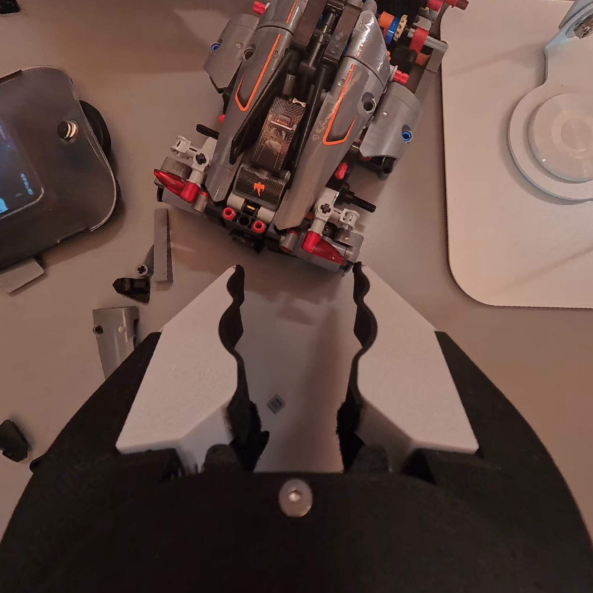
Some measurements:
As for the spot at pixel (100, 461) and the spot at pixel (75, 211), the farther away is the spot at pixel (75, 211).
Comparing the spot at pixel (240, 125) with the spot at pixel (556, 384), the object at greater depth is the spot at pixel (556, 384).
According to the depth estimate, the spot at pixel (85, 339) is 7.0 in from the camera.
